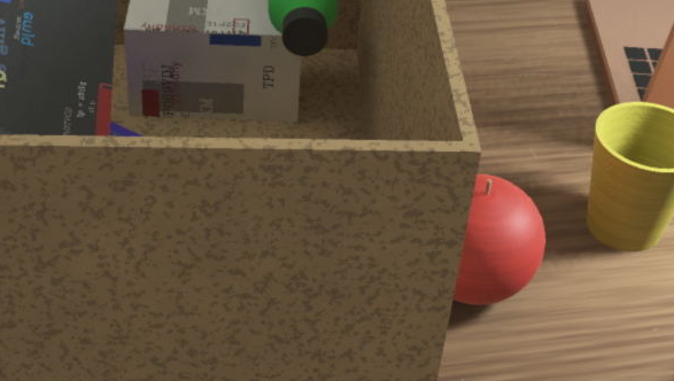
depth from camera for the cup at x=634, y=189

718 millimeters

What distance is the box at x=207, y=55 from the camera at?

795 millimeters

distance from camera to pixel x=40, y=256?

502 millimeters

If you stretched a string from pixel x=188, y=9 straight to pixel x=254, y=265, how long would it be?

337 millimeters

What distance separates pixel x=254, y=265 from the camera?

513 millimeters

